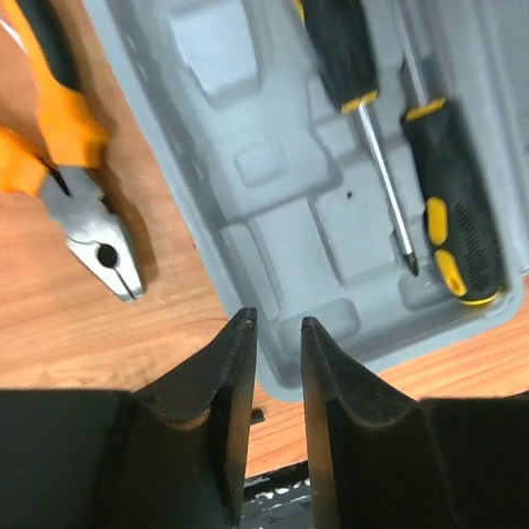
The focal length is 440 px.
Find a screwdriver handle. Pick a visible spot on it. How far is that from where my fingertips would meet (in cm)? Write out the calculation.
Where the fingertips would meet: at (276, 324), depth ~ 14.9 cm
Screwdriver handle: at (335, 22), depth ~ 15.1 cm
Forward = object depth - fingertip depth = 15.1 - 14.9 = 0.2 cm
Right of the fingertips ~ 2.0 cm
Down from the fingertips ~ -10.5 cm
Distance = sqrt(forward**2 + right**2 + down**2) = sqrt(0.2**2 + 2.0**2 + (-10.5)**2) = 10.7 cm
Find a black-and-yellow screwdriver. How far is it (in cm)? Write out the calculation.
Position in the image: (463, 238)
Edge pixels: (415, 158), (470, 143)
Size in the image = sqrt((470 - 415)**2 + (158 - 143)**2) = 57 px
Real size ~ 2.2 cm
Distance from the camera = focal length * real size / size in the image = 440 * 2.2 / 57 = 17.0 cm
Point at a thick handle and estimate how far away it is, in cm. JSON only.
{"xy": [76, 139], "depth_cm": 16.0}
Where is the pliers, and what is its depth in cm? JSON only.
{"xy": [61, 180], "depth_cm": 16.9}
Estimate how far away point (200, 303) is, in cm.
20.0
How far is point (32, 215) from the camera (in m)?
0.185
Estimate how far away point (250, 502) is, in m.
0.233
